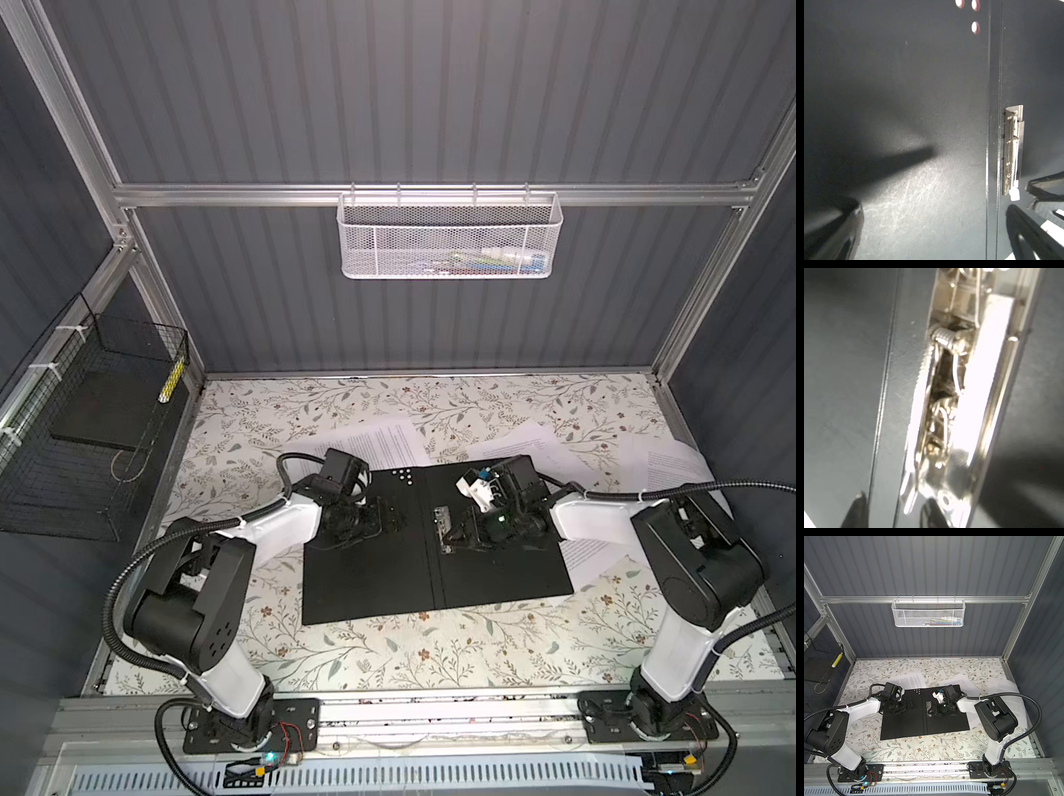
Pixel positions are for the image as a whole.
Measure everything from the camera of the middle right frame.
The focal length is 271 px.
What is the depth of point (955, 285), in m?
0.092
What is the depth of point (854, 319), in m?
0.135
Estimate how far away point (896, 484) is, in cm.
13.1
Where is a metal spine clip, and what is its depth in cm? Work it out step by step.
Location: (974, 375)
Edge pixels: (922, 365), (1012, 386)
Span in the image = √((1012 − 922)² + (386 − 365)²) = 92 px
Actual span ≈ 3.3 cm
Depth = focal length × actual span / span in the image = 271 × 3.3 / 92 = 9.7 cm
